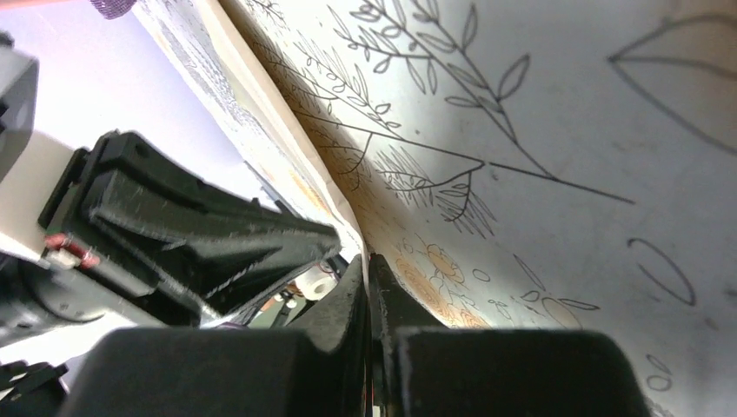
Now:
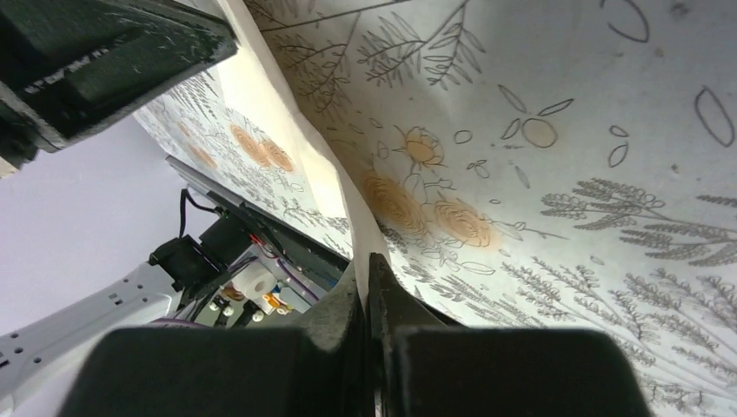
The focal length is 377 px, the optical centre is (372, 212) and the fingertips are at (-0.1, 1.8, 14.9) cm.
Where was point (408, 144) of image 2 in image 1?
[429, 253]
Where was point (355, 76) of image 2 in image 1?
[376, 180]
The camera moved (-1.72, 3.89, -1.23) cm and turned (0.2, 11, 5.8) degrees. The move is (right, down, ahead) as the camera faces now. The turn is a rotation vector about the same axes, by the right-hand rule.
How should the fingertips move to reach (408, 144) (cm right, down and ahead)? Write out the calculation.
In image 1: (429, 253)
Lens distortion: small
Corrected for the turn = (429, 253) rotated by (-0.2, -11, -5.8) degrees = (360, 252)
Disparity in y = 252 - 144 = 108 px
Pixels from centre = 252 - 212 = 40 px
Depth = (focal length × move down - pixels from centre × move ahead) / disparity = (377 × 3.89 - 40 × (-1.23)) / 108 = (1466.53 - (-49.2)) / 108 = 1515.73 / 108 = 14.0 cm
Right of the camera = (x - centre x) × depth / focal length = (408 - 372) × 14.0 / 377 = 1.3 cm
Down from the camera = (y - centre y) × depth / focal length = (144 - 212) × 14.0 / 377 = -2.5 cm
From the fingertips = (right, down, depth) - fingertips = (1.3, -2.5, 14.0) - (-0.1, 1.8, 14.9) = (1.4, -4.3, -0.9) cm
Would closing now pinch that exact spot? no
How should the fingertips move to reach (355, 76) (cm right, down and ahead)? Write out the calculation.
In image 1: (376, 180)
Lens distortion: small
Corrected for the turn = (376, 180) rotated by (-0.2, -11, -5.8) degrees = (300, 184)
Disparity in y = 184 - 76 = 108 px
Pixels from centre = 184 - 212 = -28 px
Depth = (focal length × move down - pixels from centre × move ahead) / disparity = (377 × 3.89 - (-28) × (-1.23)) / 108 = (1466.53 - 34.44) / 108 = 1432.09 / 108 = 13.3 cm
Right of the camera = (x - centre x) × depth / focal length = (355 - 372) × 13.3 / 377 = -0.6 cm
Down from the camera = (y - centre y) × depth / focal length = (76 - 212) × 13.3 / 377 = -4.8 cm
From the fingertips = (right, down, depth) - fingertips = (-0.6, -4.8, 13.3) - (-0.1, 1.8, 14.9) = (-0.5, -6.6, -1.6) cm
Would closing now pinch that exact spot? no
